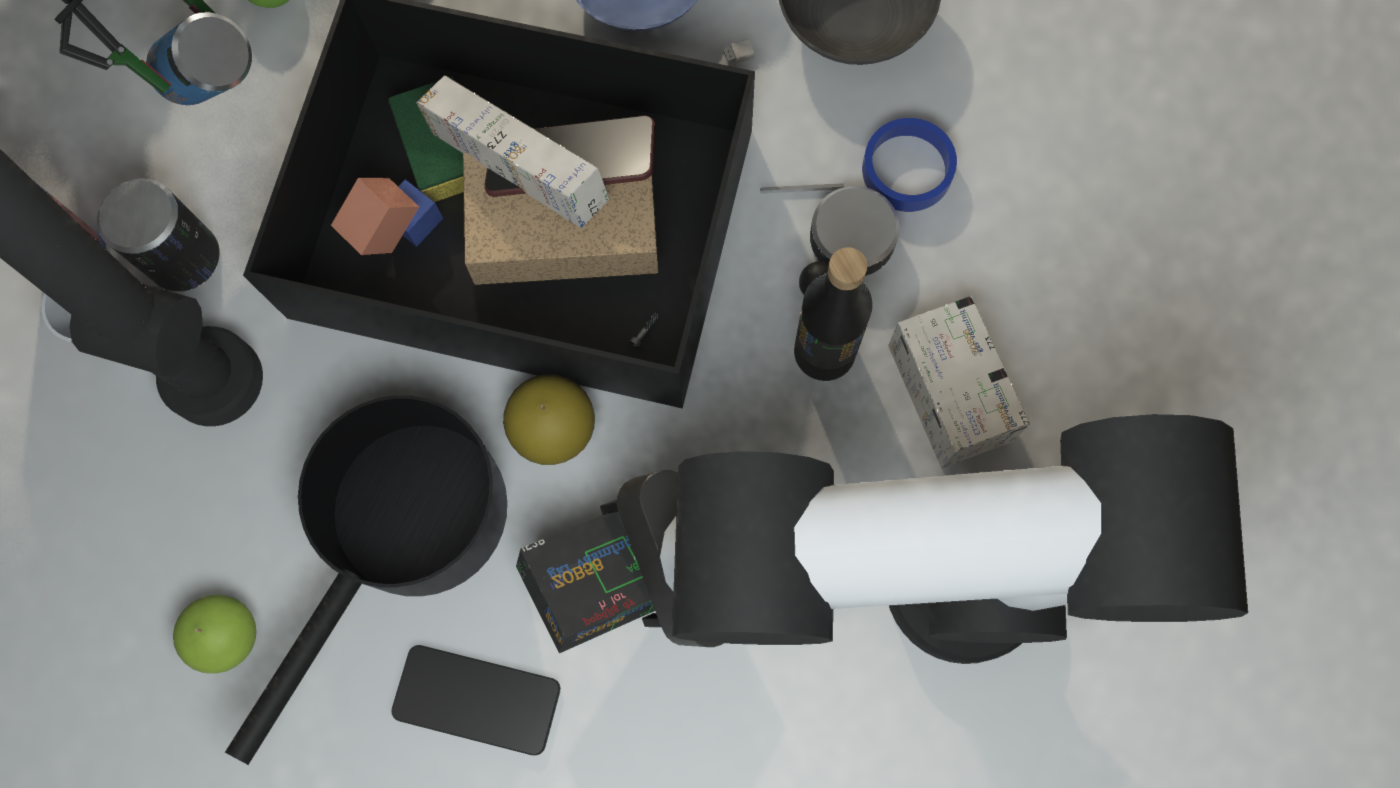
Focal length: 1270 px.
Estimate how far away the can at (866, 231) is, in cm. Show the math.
Actual size ≈ 8.3 cm
Opposite edges: (814, 215), (896, 241)
Apparent size = √((896 - 814)² + (241 - 215)²) = 86 px
Depth = focal length · actual size / apparent size = 1270 · 8.3 / 86 = 122.6 cm
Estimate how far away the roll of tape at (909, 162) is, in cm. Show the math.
Actual size ≈ 9.4 cm
Opposite edges: (873, 134), (946, 191)
Apparent size = √((946 - 873)² + (191 - 134)²) = 93 px
Depth = focal length · actual size / apparent size = 1270 · 9.4 / 93 = 128.4 cm
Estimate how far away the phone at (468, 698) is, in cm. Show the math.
Actual size ≈ 14.2 cm
Opposite edges: (400, 681), (552, 719)
Apparent size = √((552 - 400)² + (719 - 681)²) = 157 px
Depth = focal length · actual size / apparent size = 1270 · 14.2 / 157 = 114.9 cm
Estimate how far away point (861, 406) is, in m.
1.212
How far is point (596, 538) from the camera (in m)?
1.082
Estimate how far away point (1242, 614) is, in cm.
78.5
